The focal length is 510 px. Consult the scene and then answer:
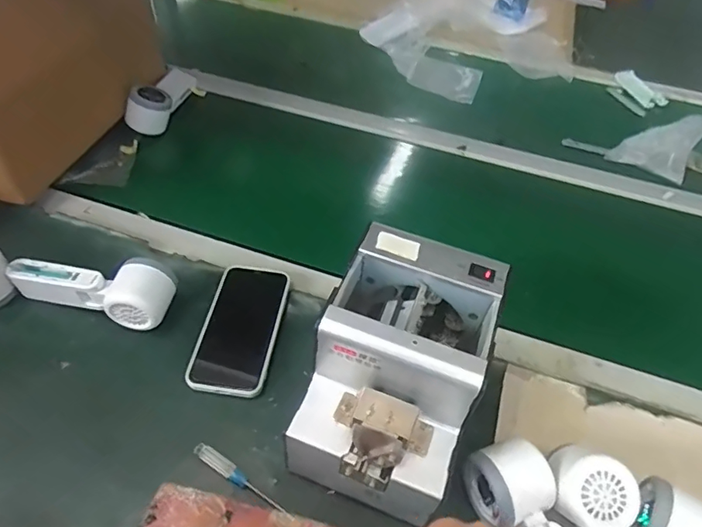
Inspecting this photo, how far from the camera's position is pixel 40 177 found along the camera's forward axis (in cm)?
74.8

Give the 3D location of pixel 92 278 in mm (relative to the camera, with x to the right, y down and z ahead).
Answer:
(-256, 14, 508)

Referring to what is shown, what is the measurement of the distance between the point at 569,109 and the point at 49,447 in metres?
0.93

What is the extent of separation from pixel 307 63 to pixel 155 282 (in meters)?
1.28

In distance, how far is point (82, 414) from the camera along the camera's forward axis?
1.528 feet

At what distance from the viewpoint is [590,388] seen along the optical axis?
1.683 ft

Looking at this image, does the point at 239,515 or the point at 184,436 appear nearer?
the point at 239,515

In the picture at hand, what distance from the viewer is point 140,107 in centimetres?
75.0

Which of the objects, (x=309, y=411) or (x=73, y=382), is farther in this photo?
(x=73, y=382)

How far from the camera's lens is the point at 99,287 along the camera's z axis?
1.670 ft

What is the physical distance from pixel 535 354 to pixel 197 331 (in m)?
0.35

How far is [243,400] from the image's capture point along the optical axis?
0.48 metres

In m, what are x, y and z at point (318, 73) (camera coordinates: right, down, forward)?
(-0.107, -0.624, 1.665)

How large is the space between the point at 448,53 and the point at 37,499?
0.91 m

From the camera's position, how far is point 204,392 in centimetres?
48.1

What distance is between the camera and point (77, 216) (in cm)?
63.0

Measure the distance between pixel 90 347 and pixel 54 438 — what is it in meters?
0.09

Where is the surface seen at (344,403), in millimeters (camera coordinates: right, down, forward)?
(-5, 108, 400)

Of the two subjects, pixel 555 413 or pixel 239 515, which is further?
pixel 555 413

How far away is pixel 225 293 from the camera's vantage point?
21.46 inches

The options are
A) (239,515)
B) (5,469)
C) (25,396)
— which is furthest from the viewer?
(25,396)

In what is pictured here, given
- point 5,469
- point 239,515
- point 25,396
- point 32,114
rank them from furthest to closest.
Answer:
point 32,114, point 25,396, point 5,469, point 239,515

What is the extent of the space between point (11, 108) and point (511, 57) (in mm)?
858
